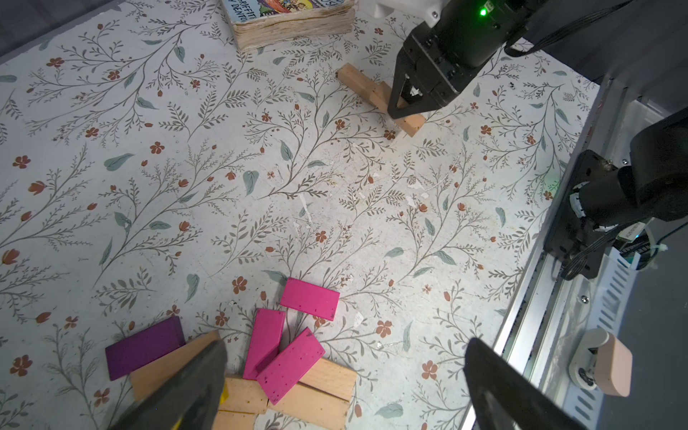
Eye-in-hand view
Is the tan bar's pixel x-coordinate greater than half the image width? Answer: no
Would the purple block @ (146,346) sit on the left once the photo is rotated through 180 degrees? Answer: no
Which side of the gripper, from the camera's view, would a correct description put the tan bar on, right or left? Answer: left
Which way should the camera pan to push the purple block @ (146,346) out of the frame as quickly as possible: right or left? Answer: right
